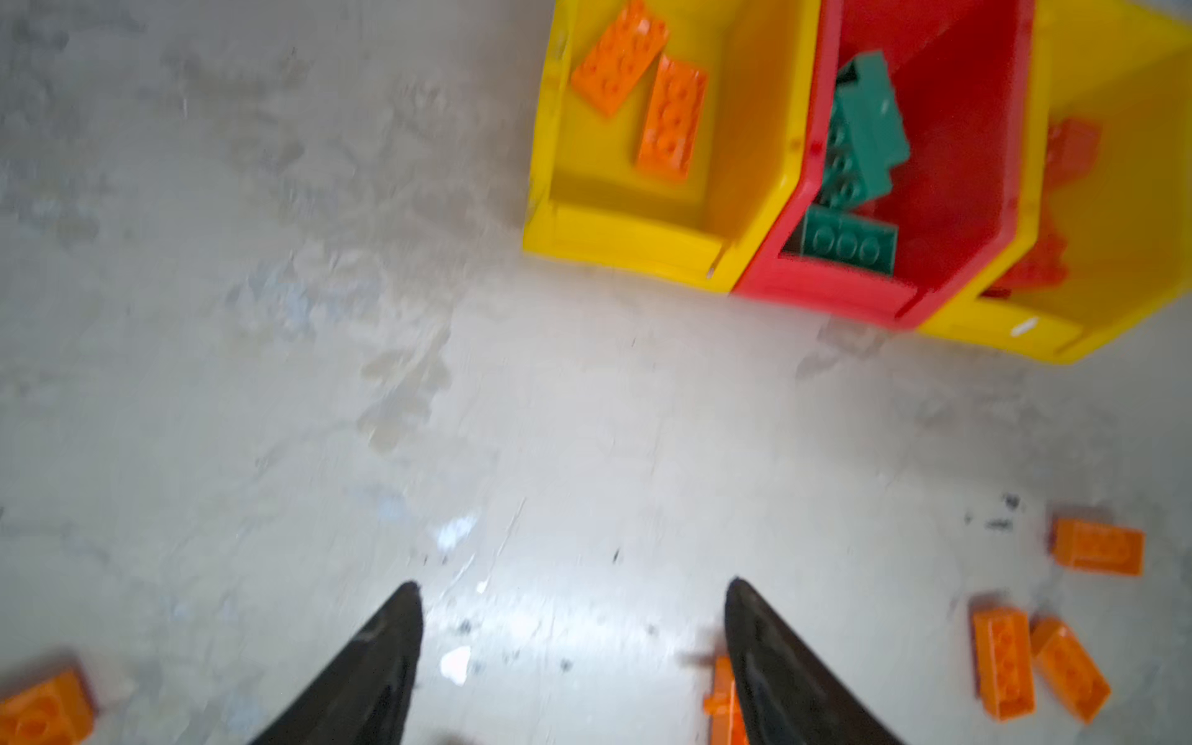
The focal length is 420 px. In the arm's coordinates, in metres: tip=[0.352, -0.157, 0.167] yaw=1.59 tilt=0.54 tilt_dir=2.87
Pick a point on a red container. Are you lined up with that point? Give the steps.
Red container: pixel (953, 45)
Spot straight below the gripper: (523, 466)
Offset right in the image: about 0.246 m
Offset up in the image: about 0.229 m
Image right, in the arm's axes = (cos(yaw), sin(yaw)) = (cos(1.59), sin(1.59)) = (-0.019, 1.000)
Image up, in the arm's axes = (-sin(yaw), cos(yaw)) = (-1.000, -0.019)
Move = offset right * image right + offset up * image up = 0.246 * (-0.019, 1.000) + 0.229 * (-1.000, -0.019) = (-0.234, 0.242) m
Target = tip + move = (0.352, -0.157) + (-0.234, 0.242) = (0.118, 0.085) m
Distance to move = sqrt((-0.234)^2 + 0.242^2) = 0.337 m
Lined up (within 0.02 m)? 0.337 >= 0.02, so no
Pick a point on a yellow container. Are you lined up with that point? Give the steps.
Yellow container: pixel (610, 215)
Spot straight below the gripper: (523, 466)
Offset right in the image: about 0.040 m
Offset up in the image: about 0.125 m
Image right, in the arm's axes = (cos(yaw), sin(yaw)) = (cos(1.59), sin(1.59)) = (-0.019, 1.000)
Image up, in the arm's axes = (-sin(yaw), cos(yaw)) = (-1.000, -0.019)
Move = offset right * image right + offset up * image up = 0.040 * (-0.019, 1.000) + 0.125 * (-1.000, -0.019) = (-0.126, 0.038) m
Target = tip + move = (0.352, -0.157) + (-0.126, 0.038) = (0.226, -0.119) m
Distance to move = sqrt((-0.126)^2 + 0.038^2) = 0.132 m
Lined up (within 0.02 m)? 0.132 >= 0.02, so no
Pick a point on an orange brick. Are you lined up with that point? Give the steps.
Orange brick: pixel (999, 627)
Spot straight below the gripper: (523, 466)
Offset right in the image: about 0.325 m
Offset up in the image: about -0.111 m
Image right, in the arm's axes = (cos(yaw), sin(yaw)) = (cos(1.59), sin(1.59)) = (-0.019, 1.000)
Image up, in the arm's axes = (-sin(yaw), cos(yaw)) = (-1.000, -0.019)
Move = offset right * image right + offset up * image up = 0.325 * (-0.019, 1.000) + (-0.111) * (-1.000, -0.019) = (0.105, 0.327) m
Target = tip + move = (0.352, -0.157) + (0.105, 0.327) = (0.457, 0.170) m
Distance to move = sqrt(0.105^2 + 0.327^2) = 0.343 m
Lined up (within 0.02 m)? 0.343 >= 0.02, so no
